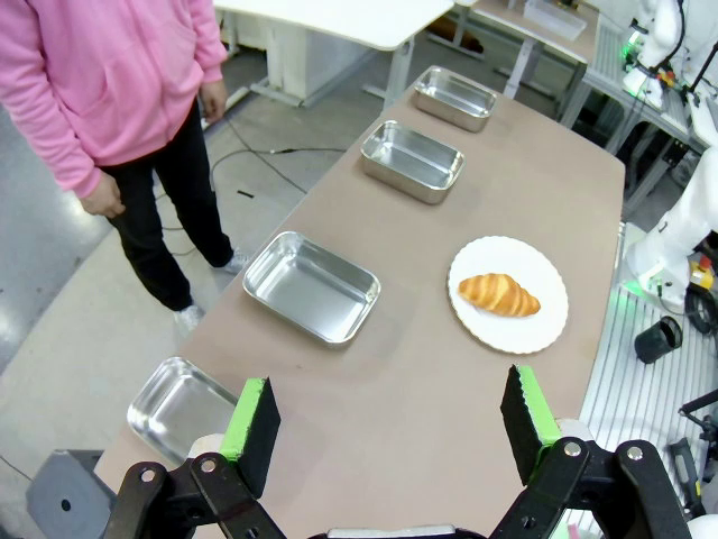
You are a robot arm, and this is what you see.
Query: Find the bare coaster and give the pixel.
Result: This photo doesn't show any bare coaster.
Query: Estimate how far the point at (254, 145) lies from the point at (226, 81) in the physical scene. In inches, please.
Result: ~25.9 inches
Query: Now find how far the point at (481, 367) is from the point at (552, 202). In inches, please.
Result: It comes to 16.7 inches.
